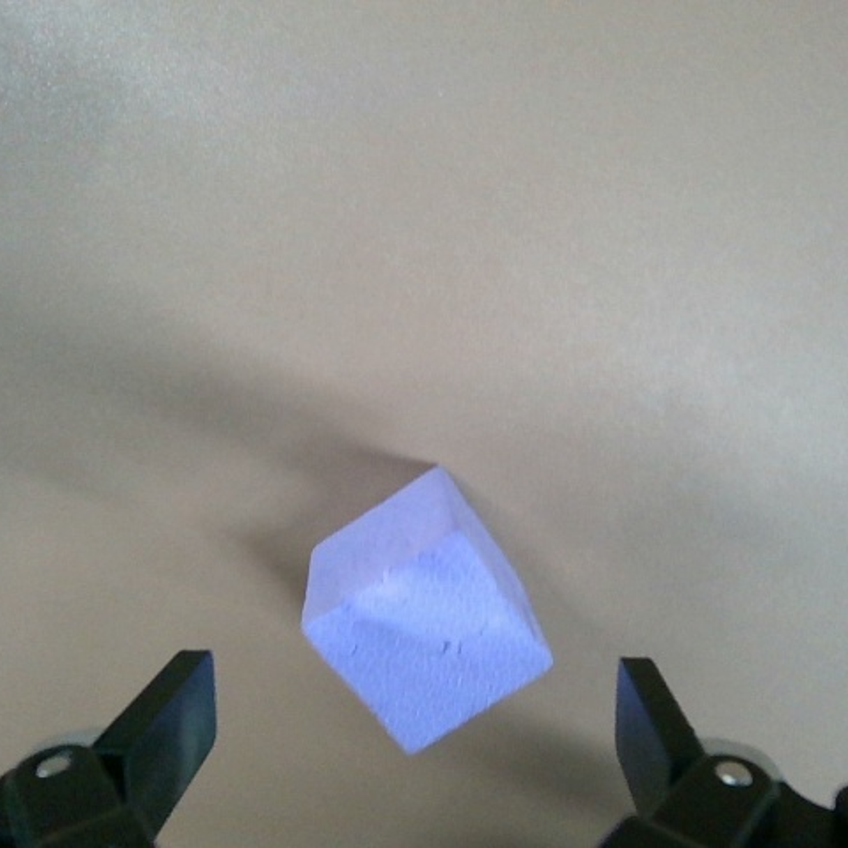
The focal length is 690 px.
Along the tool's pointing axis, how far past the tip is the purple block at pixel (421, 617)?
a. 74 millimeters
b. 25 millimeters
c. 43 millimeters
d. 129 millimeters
c.
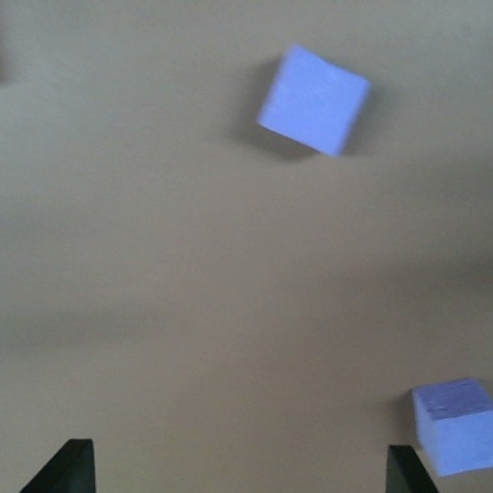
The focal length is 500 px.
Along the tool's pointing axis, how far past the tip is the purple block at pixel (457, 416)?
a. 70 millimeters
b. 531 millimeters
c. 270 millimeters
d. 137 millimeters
c.
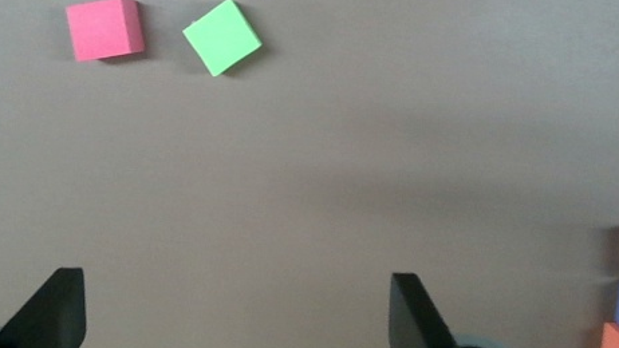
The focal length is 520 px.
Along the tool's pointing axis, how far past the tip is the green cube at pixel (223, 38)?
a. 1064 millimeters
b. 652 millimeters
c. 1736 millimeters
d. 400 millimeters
d.
